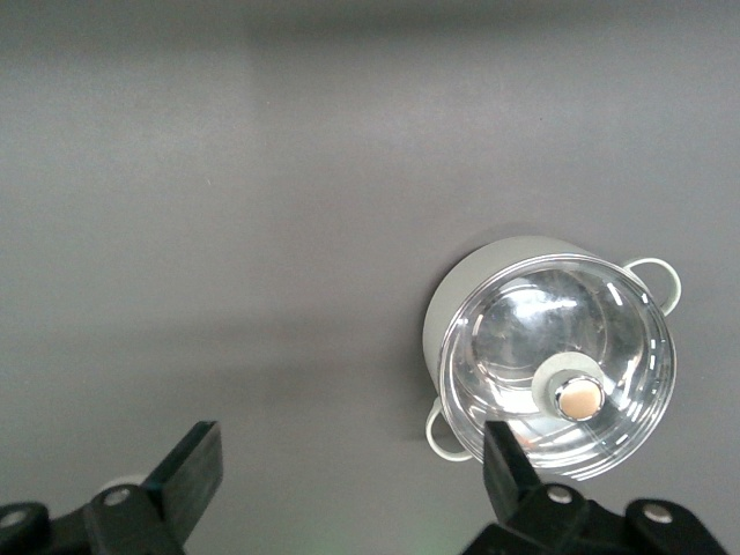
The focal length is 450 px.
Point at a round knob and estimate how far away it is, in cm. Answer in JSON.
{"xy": [579, 398], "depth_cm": 39.6}
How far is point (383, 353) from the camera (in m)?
0.591
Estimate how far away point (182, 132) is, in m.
0.529
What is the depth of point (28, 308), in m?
0.573
